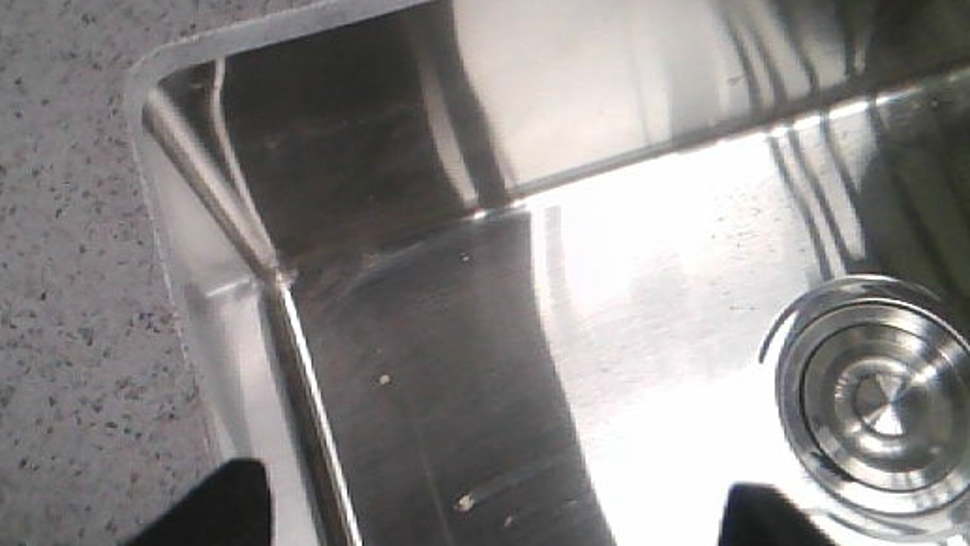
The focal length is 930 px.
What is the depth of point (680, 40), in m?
0.385
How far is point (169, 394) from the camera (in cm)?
25.4
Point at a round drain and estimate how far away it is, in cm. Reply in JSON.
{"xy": [888, 408], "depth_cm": 46.0}
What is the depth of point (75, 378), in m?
0.254
